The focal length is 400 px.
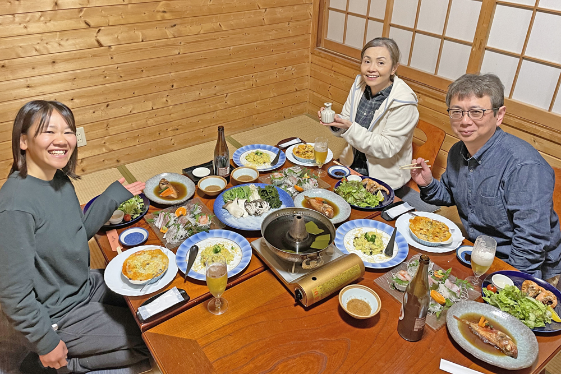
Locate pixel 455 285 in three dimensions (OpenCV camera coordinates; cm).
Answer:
(68, 38, 154)

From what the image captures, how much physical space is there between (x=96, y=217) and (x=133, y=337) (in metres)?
0.55

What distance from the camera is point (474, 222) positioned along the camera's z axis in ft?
6.62

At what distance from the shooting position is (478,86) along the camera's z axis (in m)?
1.80

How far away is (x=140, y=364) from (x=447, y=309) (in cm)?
130

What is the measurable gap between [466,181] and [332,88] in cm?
294

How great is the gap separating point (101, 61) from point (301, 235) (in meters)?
2.79

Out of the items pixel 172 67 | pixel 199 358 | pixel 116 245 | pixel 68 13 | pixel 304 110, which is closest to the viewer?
pixel 199 358

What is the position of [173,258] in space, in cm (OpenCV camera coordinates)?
(-45, 30, 166)

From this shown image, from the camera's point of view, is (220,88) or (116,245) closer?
(116,245)

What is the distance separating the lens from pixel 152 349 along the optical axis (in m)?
1.31

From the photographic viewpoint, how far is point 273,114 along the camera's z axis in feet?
16.1

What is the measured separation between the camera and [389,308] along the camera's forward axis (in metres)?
1.48

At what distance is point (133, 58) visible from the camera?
3576mm

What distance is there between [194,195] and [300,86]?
325cm

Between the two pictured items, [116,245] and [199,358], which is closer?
[199,358]

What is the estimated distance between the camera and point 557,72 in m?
2.89

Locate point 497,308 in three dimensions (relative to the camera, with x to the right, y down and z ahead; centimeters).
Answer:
(80, 45, 147)

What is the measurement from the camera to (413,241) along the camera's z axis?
1.79 meters

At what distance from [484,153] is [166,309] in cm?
159

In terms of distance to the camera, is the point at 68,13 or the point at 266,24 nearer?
the point at 68,13

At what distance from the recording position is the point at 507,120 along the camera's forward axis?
10.3 ft

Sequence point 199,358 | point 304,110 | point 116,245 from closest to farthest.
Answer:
point 199,358
point 116,245
point 304,110
